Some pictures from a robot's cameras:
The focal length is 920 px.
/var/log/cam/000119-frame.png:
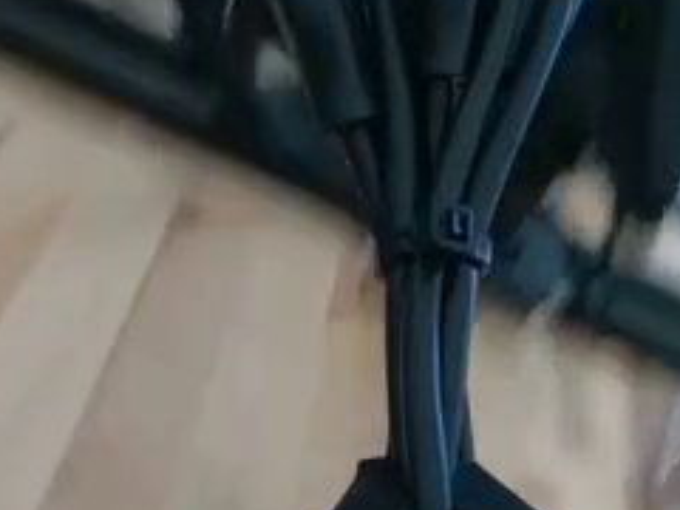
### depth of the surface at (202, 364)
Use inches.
The surface at (202, 364) sits about 15.9 inches away.

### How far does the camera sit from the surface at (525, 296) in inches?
Somewhere near 20.6 inches.

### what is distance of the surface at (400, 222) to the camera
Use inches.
Somewhere near 4.1 inches.

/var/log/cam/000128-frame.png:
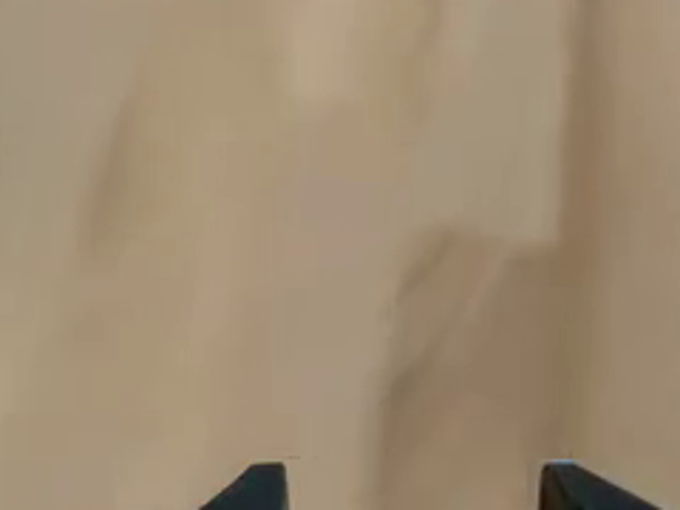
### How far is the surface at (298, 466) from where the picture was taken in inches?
About 9.5 inches from the camera.

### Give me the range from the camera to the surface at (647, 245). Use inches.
Roughly 11.5 inches from the viewpoint.

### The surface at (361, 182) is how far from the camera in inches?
Close to 11.1 inches.

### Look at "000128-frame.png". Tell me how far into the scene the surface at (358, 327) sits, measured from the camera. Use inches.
I'd estimate 10.3 inches.

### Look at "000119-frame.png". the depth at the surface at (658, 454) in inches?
I'd say 19.9 inches.

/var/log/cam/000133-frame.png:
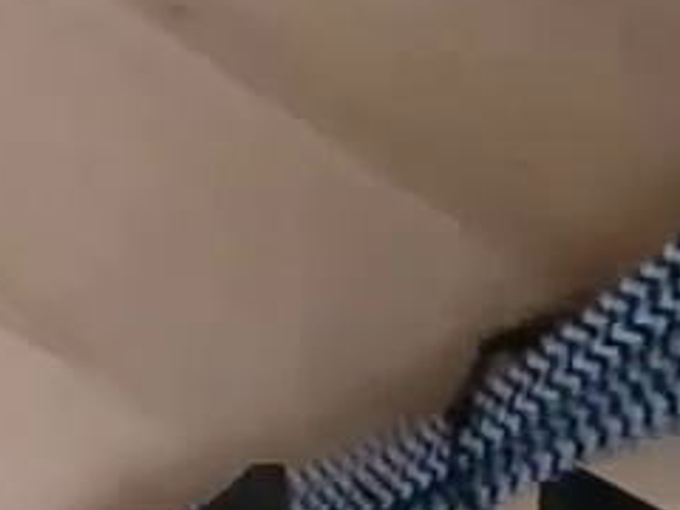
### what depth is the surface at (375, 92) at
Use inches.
It's about 3.9 inches away.

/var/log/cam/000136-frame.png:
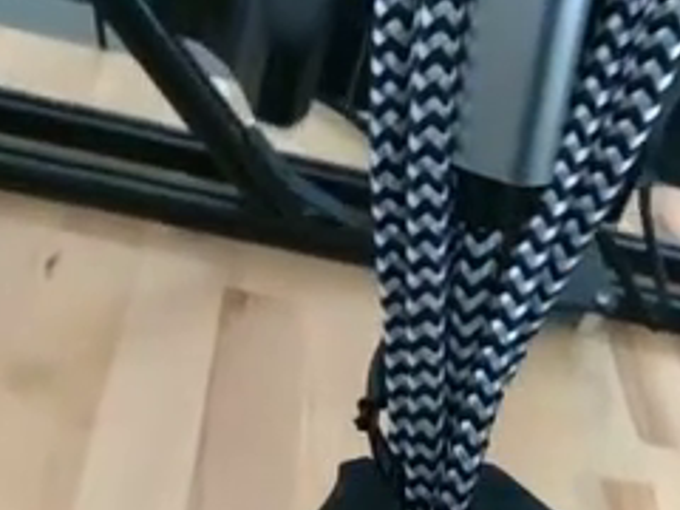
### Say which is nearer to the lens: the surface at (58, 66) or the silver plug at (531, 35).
The closer one is the silver plug at (531, 35).

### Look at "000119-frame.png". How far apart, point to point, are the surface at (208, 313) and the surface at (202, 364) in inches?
Somewhere around 1.3 inches.

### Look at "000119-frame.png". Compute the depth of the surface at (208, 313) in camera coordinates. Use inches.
Approximately 16.9 inches.

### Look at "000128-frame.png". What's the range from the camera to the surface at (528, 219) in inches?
Maybe 11.3 inches.

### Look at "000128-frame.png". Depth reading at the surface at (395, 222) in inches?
Its depth is about 10.9 inches.

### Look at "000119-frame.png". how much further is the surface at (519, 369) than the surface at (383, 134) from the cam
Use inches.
Approximately 15.5 inches.

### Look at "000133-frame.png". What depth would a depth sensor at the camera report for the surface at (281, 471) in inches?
It's about 3.9 inches away.

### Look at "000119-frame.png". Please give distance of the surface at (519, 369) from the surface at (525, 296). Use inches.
The distance is about 1.8 inches.

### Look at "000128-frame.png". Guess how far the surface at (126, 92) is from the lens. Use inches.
I'd estimate 11.0 inches.

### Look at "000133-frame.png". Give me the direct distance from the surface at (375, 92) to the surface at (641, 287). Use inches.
The distance is about 1.3 inches.

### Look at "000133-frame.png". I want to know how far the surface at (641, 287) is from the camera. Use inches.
Close to 3.6 inches.

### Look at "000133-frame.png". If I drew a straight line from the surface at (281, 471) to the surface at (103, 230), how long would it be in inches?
Estimated: 1.4 inches.

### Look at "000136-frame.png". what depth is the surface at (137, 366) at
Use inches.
The depth is 16.9 inches.

